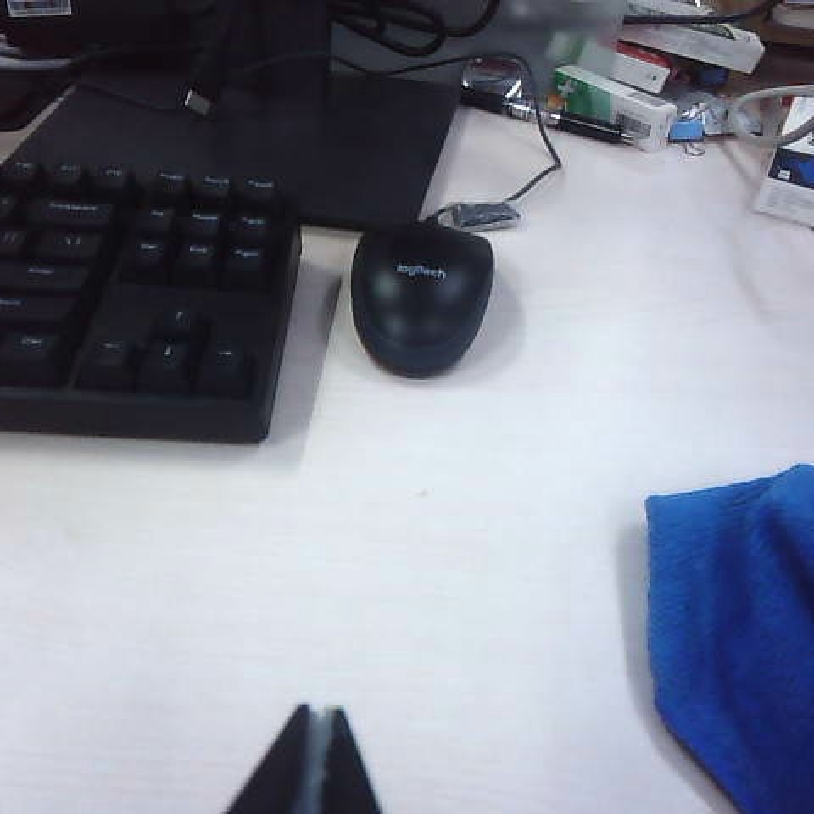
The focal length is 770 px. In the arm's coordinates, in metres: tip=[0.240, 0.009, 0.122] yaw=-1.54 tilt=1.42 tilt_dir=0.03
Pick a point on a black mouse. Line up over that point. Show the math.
Black mouse: pixel (423, 275)
Going straight down, the gripper lands: below the image
Gap right in the image ≈ 0.020 m
Gap up in the image ≈ 0.230 m
Image right, in the arm's axes = (cos(yaw), sin(yaw)) = (cos(-1.54), sin(-1.54)) = (0.031, -1.000)
Image up, in the arm's axes = (-sin(yaw), cos(yaw)) = (1.000, 0.031)
Move = gap right × image right + gap up × image up = 0.020 × (0.031, -1.000) + 0.230 × (1.000, 0.031) = (0.231, -0.013) m
Target = tip + move = (0.240, 0.009) + (0.231, -0.013) = (0.471, -0.004) m
Distance to move = √(0.231² + (-0.013)²) = 0.231 m
Lined up already (within 0.02 m)? 0.231 ≥ 0.02, so no
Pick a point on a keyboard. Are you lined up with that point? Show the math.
Keyboard: pixel (19, 295)
Going straight down, the gripper lands: below the image
Gap right in the image ≈ -0.127 m
Gap up in the image ≈ 0.192 m
Image right, in the arm's axes = (cos(yaw), sin(yaw)) = (cos(-1.54), sin(-1.54)) = (0.031, -1.000)
Image up, in the arm's axes = (-sin(yaw), cos(yaw)) = (1.000, 0.031)
Move = gap right × image right + gap up × image up = -0.127 × (0.031, -1.000) + 0.192 × (1.000, 0.031) = (0.188, 0.133) m
Target = tip + move = (0.240, 0.009) + (0.188, 0.133) = (0.428, 0.142) m
Distance to move = √(0.188² + 0.133²) = 0.230 m
Lined up (within 0.02 m)? 0.230 ≥ 0.02, so no
